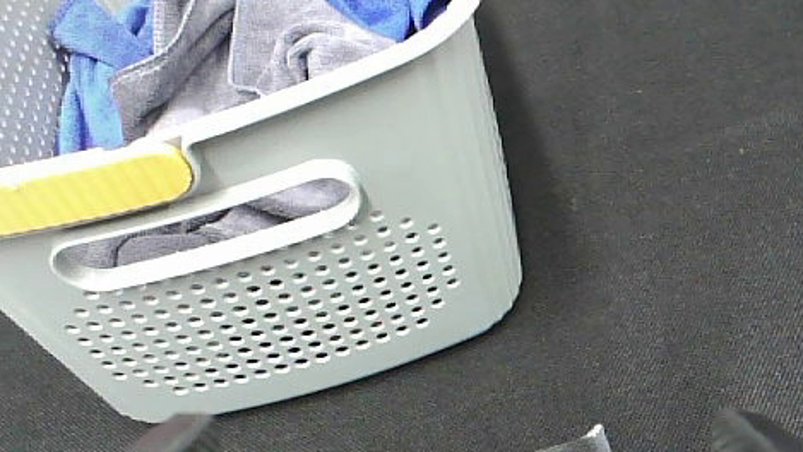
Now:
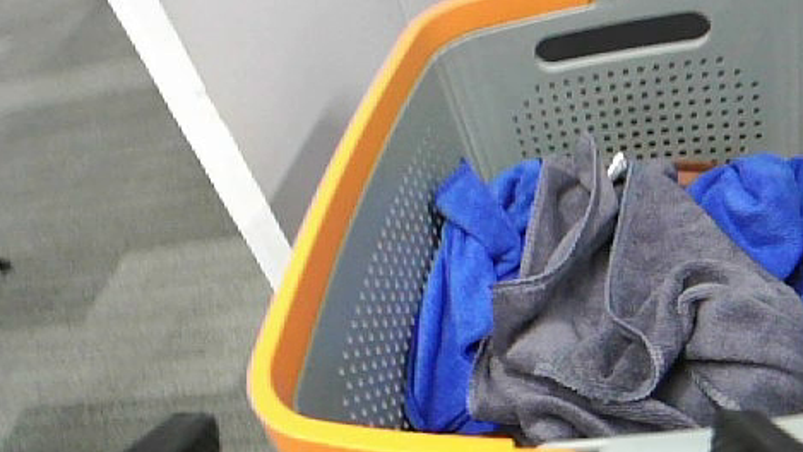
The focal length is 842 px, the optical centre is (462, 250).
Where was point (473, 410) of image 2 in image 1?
hidden
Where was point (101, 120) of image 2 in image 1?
out of view
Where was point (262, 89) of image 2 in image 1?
out of view
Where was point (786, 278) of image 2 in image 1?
hidden
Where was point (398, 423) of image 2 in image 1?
hidden
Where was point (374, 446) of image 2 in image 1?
out of view
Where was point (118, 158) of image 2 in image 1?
out of view
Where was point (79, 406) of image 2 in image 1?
out of view
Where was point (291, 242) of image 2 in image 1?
out of view
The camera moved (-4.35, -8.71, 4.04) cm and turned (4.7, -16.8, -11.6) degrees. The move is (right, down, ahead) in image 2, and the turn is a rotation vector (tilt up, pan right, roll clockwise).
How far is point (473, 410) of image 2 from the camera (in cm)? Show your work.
Same point in image 1: hidden, so can't triangulate
Estimated depth ≈ 42.4 cm
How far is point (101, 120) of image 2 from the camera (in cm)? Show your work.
Same point in image 1: out of view, so can't triangulate
Estimated depth ≈ 252.3 cm
